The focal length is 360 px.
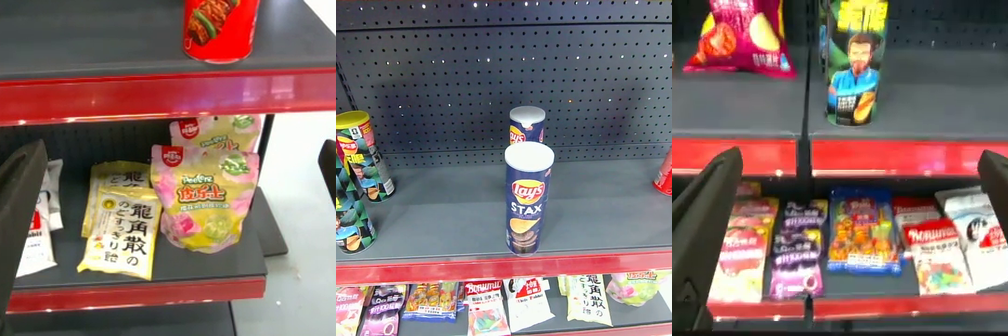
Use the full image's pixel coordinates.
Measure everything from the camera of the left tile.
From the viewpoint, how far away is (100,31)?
379 millimetres

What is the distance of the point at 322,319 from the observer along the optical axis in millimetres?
1144

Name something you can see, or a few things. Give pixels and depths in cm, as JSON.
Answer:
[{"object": "red can", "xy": [224, 14], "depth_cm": 29.0}]

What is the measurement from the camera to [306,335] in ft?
3.633

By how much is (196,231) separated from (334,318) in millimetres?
777

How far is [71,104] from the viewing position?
0.315 meters

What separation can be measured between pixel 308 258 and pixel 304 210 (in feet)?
0.721

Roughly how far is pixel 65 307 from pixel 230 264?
0.308 m

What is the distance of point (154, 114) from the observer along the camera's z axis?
32.7 centimetres

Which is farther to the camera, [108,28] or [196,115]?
[108,28]

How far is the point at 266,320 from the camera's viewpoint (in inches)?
44.70

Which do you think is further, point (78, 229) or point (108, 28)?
point (78, 229)

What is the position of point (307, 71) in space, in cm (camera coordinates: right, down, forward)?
(12.7, -8.9, 33.2)

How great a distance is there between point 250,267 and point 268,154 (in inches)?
41.62

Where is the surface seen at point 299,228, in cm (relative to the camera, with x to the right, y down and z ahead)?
(49.6, 22.7, 137.7)

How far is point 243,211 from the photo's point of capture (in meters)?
0.628

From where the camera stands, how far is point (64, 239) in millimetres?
685

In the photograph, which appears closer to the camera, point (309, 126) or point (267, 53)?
point (267, 53)
